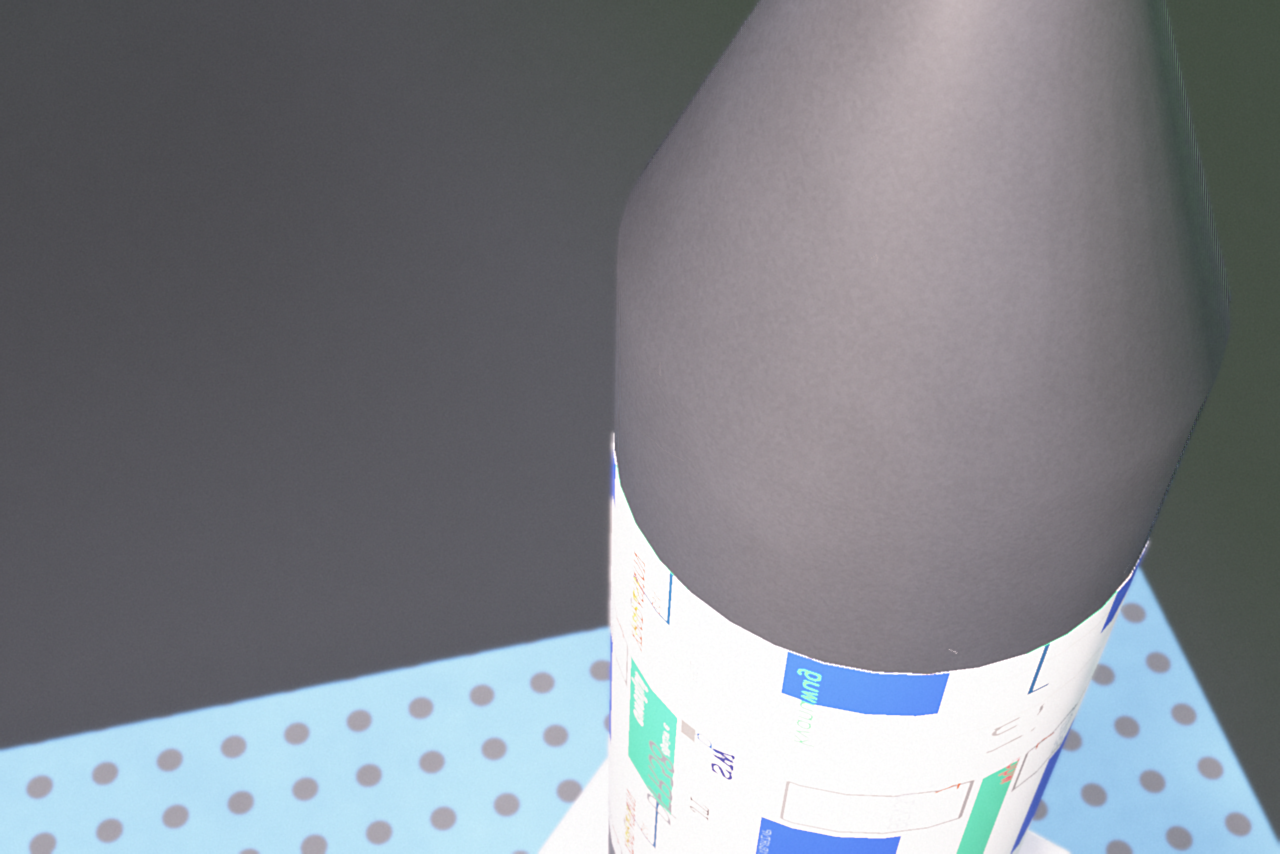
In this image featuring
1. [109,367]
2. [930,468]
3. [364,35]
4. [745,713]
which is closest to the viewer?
[930,468]

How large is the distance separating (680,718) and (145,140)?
5.705ft

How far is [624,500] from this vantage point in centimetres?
24.8

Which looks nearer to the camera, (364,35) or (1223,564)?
(1223,564)

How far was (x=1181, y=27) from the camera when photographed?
2.037 meters

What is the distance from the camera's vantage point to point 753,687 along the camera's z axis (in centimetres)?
24.3

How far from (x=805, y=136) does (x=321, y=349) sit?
61.36 inches

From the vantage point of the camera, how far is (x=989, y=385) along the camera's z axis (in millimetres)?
196

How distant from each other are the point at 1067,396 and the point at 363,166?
5.661ft

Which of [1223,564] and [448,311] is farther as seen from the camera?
[448,311]

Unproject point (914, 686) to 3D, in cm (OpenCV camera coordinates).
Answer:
(3.5, 3.3, 23.3)

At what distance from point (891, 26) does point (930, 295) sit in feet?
0.093

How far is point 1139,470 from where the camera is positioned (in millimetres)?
210

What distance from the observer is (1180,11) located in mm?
2055

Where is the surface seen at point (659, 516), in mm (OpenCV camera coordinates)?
(3, 12, 234)

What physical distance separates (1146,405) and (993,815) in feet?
0.303

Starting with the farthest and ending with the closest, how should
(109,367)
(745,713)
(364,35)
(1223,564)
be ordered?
(364,35)
(109,367)
(1223,564)
(745,713)

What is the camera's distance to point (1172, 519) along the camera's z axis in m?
1.614

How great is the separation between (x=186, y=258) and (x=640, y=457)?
162.5 cm

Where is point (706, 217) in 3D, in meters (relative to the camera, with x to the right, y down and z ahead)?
(0.007, -0.024, 0.205)

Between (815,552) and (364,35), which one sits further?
(364,35)

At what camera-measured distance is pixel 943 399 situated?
0.197m

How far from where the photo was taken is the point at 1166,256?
7.84 inches
